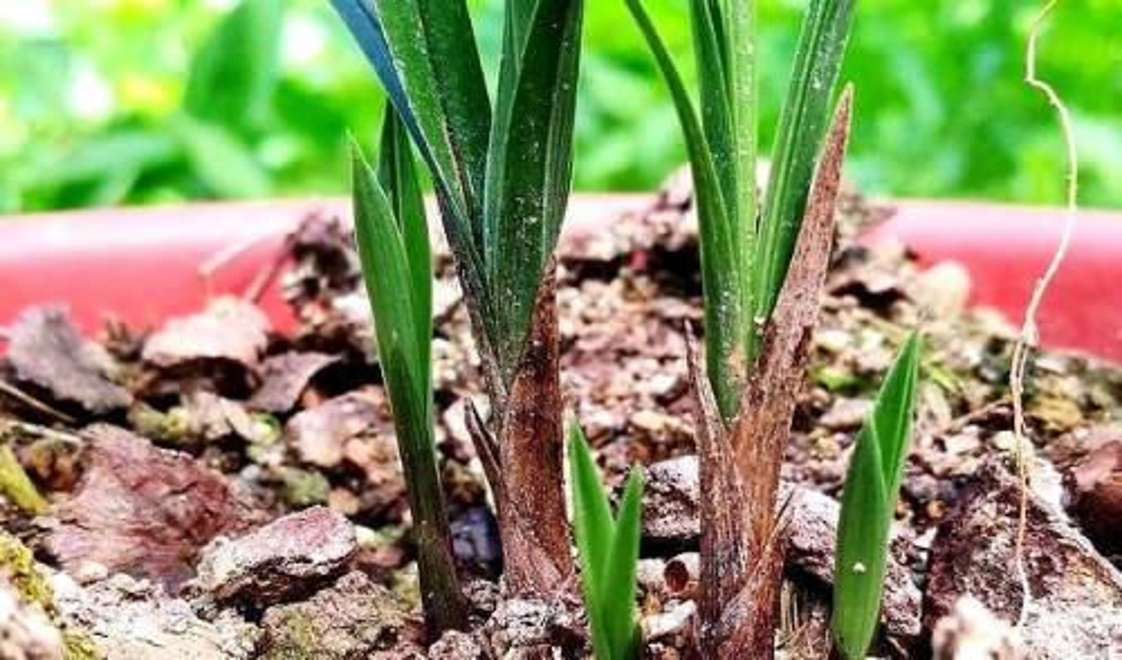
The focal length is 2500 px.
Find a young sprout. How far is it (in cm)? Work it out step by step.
Pixel: (407, 346)
Opposite edges: (389, 108), (443, 629)
Size in the image = √((443 - 389)² + (629 - 108)²) = 524 px
Physical size ≈ 9.0 cm
Depth = focal length × physical size / size in the image = 2500 × 9.0 / 524 = 42.9 cm
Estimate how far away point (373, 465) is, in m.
0.527
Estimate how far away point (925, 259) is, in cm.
63.1
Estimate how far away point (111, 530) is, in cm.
48.2
